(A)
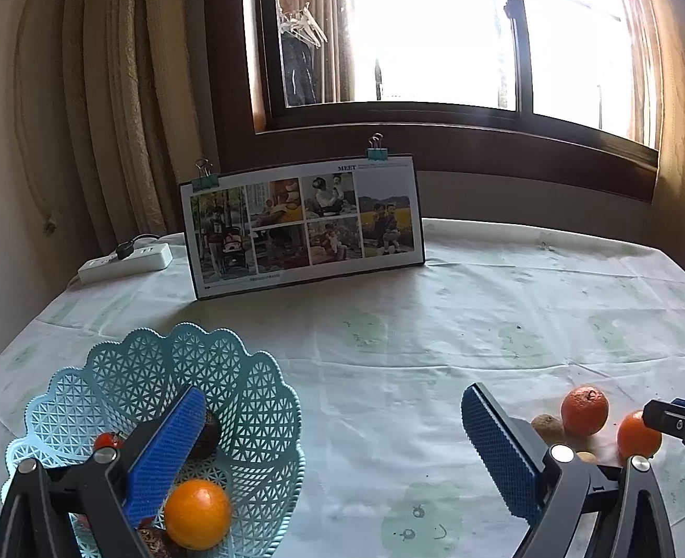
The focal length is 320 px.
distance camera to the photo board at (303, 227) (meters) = 0.38
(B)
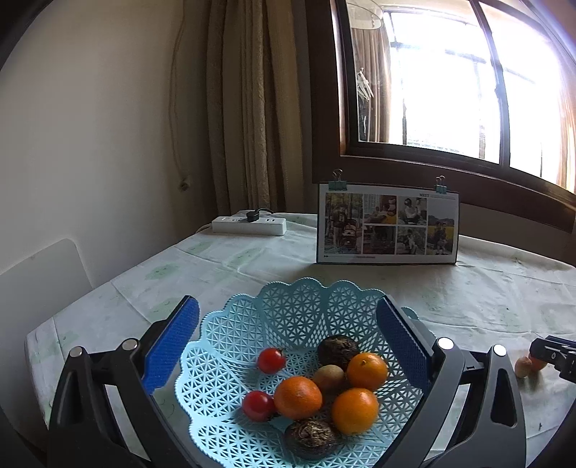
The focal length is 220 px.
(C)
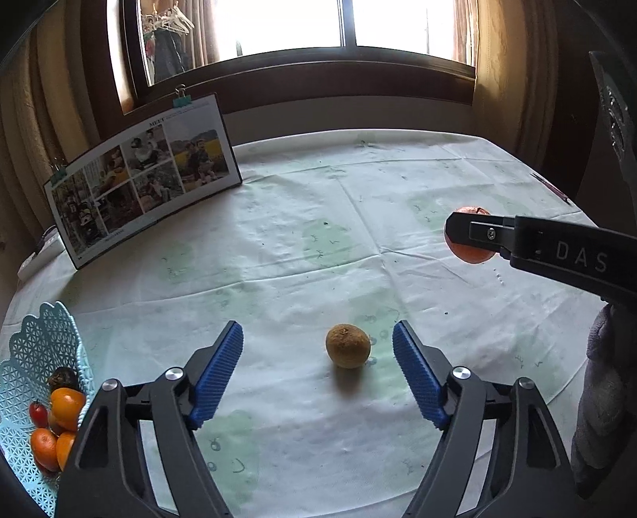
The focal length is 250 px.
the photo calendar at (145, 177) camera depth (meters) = 0.25
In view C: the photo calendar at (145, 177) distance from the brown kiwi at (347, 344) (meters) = 0.32
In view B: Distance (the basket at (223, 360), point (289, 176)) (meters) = 0.71
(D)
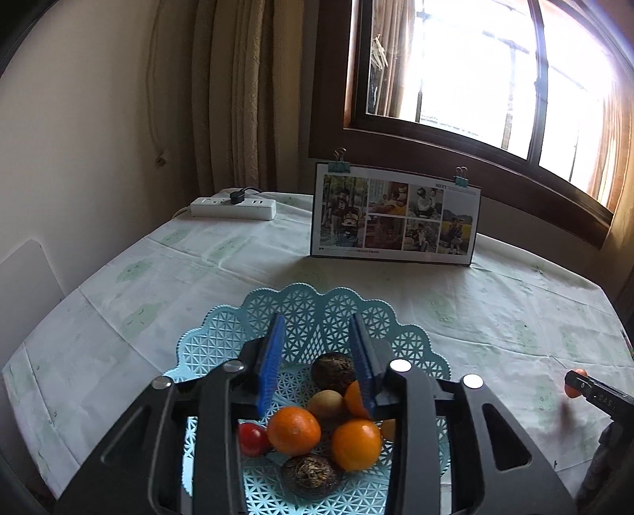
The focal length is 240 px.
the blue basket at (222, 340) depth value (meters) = 0.19
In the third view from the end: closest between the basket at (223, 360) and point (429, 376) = point (429, 376)
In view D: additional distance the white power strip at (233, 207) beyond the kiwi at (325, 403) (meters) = 0.30
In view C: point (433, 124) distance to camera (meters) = 0.67
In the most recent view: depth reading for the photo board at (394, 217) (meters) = 0.36
